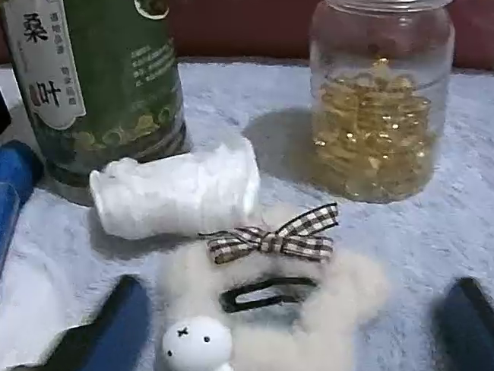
> Which sits closer to the camera, the white fluffy hair clip near (299, 366) or the white roll near (194, 194), in this frame?
The white fluffy hair clip is the nearer one.
> Estimate the actual length of the white roll near (194, 194).
Roughly 0.047 m at its longest.
